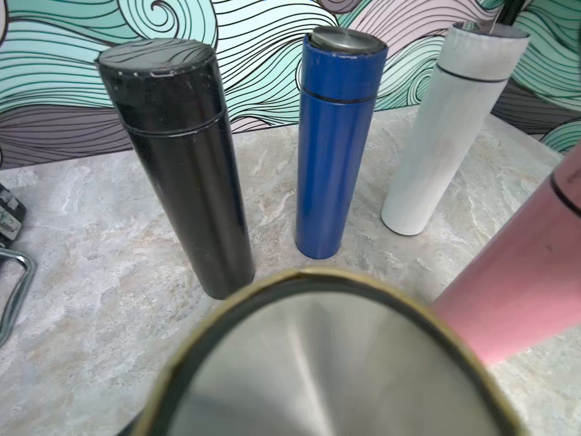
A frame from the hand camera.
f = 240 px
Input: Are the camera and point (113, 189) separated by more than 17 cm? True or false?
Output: True.
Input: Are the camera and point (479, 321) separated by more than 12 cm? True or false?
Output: True.
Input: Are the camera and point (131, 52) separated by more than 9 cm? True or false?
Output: True.
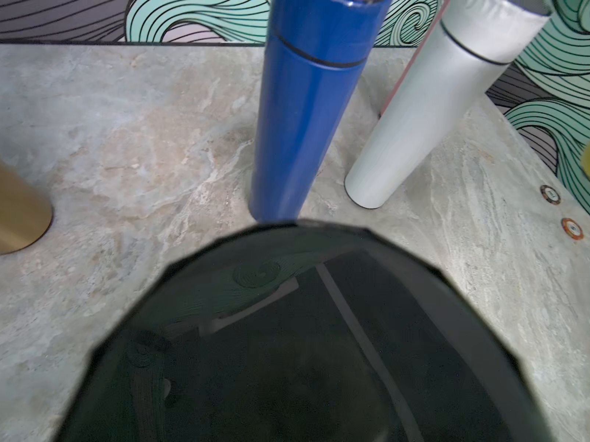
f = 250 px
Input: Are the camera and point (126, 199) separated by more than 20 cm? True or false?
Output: True.
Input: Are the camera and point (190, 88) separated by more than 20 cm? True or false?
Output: True.
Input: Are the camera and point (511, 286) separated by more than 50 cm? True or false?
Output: False.
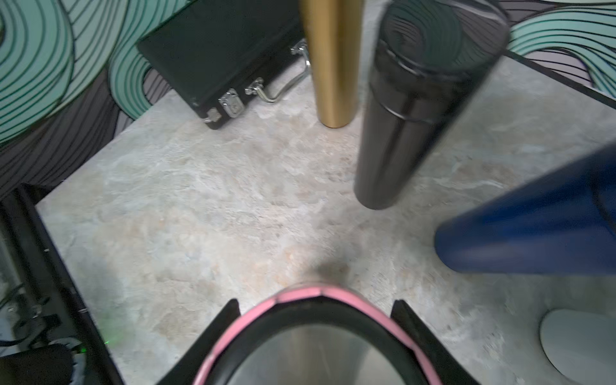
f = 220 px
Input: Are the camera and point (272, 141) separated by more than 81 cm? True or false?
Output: False.
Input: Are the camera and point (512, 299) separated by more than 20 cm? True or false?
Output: True.
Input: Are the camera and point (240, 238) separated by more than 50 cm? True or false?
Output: False.
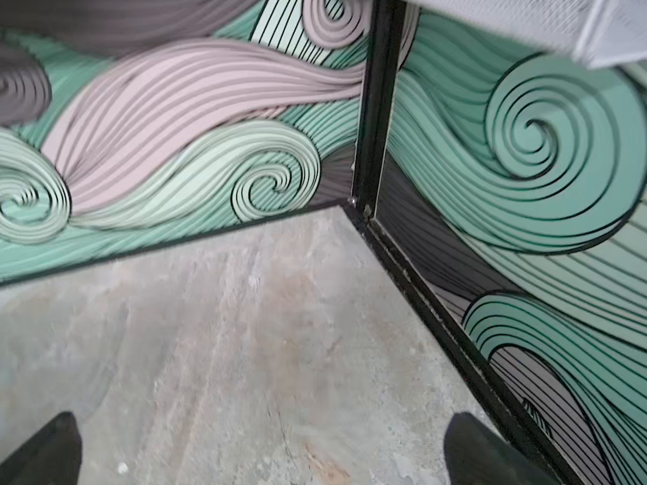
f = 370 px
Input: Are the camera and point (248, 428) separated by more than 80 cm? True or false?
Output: False.
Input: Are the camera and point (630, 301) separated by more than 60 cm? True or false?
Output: False.
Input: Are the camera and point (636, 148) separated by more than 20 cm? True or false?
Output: True.
